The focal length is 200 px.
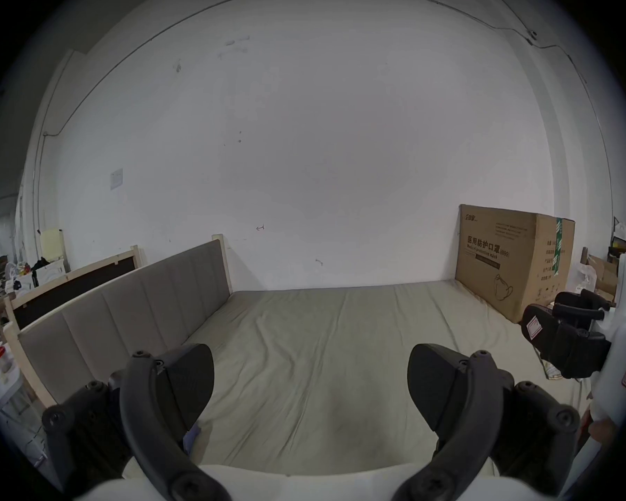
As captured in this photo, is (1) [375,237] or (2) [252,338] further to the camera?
(1) [375,237]

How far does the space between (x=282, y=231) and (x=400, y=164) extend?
2.573 feet

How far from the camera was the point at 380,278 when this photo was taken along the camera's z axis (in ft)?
3.767

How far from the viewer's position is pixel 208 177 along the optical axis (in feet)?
3.509

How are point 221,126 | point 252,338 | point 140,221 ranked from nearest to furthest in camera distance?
point 252,338
point 221,126
point 140,221

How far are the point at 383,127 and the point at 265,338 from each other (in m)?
1.229

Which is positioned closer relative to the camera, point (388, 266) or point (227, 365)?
point (227, 365)

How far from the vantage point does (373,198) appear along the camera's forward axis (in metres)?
1.050

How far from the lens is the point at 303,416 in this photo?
37.3 centimetres

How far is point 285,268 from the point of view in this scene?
116.6 cm

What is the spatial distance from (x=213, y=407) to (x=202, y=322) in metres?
0.527

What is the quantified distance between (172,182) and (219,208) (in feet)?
1.450

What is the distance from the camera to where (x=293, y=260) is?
1154 mm

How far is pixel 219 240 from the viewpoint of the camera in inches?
43.35

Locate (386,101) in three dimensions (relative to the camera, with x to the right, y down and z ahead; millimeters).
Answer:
(439, -888, 909)

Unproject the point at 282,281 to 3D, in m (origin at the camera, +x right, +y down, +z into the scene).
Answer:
(-0.188, 0.190, 1.186)

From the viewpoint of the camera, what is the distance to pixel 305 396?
17.24 inches

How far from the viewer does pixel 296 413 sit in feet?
1.255

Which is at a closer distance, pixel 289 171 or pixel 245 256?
pixel 289 171

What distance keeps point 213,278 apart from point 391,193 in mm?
1091

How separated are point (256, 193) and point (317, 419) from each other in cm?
108.4

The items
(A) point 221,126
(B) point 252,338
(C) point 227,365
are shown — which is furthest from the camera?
(A) point 221,126

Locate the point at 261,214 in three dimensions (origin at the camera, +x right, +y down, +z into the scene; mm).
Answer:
(-293, -209, 1105)
